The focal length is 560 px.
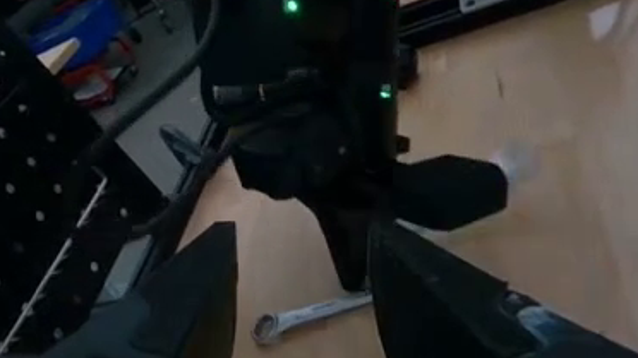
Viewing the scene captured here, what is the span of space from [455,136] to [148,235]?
0.957 ft

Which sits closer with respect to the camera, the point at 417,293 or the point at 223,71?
the point at 417,293

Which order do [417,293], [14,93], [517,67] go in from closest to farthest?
[417,293] < [14,93] < [517,67]

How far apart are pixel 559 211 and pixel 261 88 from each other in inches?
8.42

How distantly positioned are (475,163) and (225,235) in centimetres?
24.5

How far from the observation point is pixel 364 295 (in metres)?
0.383

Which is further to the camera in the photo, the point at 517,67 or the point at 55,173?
the point at 517,67

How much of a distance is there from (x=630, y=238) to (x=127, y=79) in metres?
3.375

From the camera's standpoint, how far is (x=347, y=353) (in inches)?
14.03

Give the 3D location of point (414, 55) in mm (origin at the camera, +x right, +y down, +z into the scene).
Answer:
(91, -121, 548)

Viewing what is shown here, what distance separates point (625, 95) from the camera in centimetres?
41.6

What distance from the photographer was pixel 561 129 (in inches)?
16.44

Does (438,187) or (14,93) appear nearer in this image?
(438,187)

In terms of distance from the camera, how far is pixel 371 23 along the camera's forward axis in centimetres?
30.0

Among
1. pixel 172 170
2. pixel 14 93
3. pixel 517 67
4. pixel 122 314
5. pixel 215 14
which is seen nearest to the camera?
pixel 122 314

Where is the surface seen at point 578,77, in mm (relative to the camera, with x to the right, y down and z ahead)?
(200, -79, 449)

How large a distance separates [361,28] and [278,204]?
0.770 ft

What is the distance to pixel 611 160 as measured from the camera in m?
0.379

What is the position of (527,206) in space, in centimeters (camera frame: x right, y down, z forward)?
(13.5, 1.7, 38.0)

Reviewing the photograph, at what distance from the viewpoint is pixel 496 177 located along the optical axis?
31.2cm

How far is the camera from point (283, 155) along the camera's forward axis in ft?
0.938

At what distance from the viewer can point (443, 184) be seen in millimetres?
293

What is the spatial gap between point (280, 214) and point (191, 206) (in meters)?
0.116
